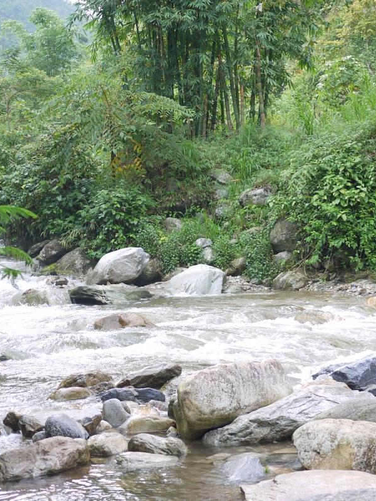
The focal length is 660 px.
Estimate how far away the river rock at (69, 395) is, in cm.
564.1
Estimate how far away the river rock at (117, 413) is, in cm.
504.7
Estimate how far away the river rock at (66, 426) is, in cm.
457.8
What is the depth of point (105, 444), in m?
4.426
